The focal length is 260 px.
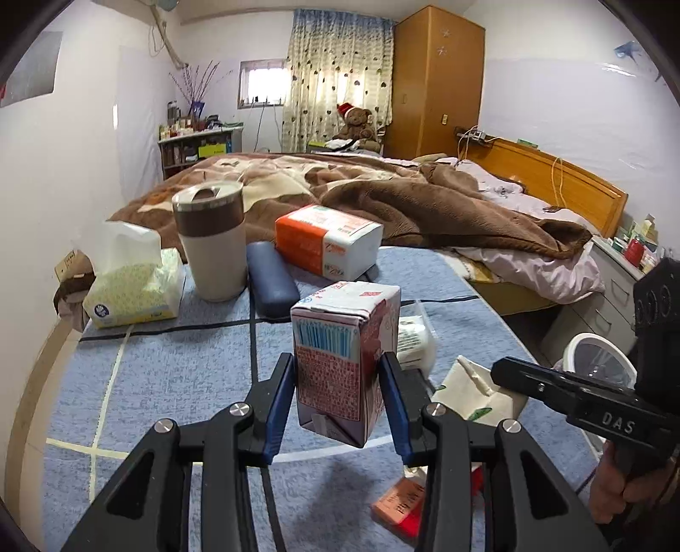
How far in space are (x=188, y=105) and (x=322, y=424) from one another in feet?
9.168

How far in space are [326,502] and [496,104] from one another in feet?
7.758

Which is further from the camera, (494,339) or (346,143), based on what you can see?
(346,143)

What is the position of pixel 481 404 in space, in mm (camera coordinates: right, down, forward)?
(97, 74, 144)

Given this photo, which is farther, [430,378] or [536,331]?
[536,331]

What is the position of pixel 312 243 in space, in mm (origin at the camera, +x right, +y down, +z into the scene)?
(-32, -65, 338)

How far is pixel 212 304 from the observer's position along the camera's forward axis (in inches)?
11.80

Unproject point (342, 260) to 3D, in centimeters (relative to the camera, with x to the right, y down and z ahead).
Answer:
(0.8, -4.2, 32.4)

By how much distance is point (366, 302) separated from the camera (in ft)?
0.357

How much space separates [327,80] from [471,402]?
2686 mm

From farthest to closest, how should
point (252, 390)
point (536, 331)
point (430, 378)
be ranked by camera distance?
1. point (536, 331)
2. point (430, 378)
3. point (252, 390)

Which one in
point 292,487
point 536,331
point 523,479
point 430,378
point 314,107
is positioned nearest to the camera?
point 523,479

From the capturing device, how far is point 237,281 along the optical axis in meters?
0.309

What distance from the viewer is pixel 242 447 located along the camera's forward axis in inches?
2.54

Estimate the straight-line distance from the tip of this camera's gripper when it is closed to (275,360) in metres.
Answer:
0.132

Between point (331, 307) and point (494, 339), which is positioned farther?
point (494, 339)

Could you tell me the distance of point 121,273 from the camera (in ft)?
0.777

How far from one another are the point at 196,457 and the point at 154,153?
2415 mm

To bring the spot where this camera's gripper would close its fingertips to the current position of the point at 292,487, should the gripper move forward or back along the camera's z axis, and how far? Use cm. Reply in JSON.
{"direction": "forward", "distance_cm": 2.0}

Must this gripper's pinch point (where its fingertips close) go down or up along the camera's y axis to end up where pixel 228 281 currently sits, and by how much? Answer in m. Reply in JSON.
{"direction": "up", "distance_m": 0.050}

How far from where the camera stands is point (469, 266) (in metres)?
0.646

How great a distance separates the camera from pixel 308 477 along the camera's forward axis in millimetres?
158

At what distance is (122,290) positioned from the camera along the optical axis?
23.2cm

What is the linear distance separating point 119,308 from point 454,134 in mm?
2266

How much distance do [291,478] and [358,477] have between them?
0.163 ft

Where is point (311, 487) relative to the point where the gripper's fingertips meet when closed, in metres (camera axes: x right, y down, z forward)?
(-0.018, 0.106, 0.021)

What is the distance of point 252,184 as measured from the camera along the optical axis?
0.728 meters
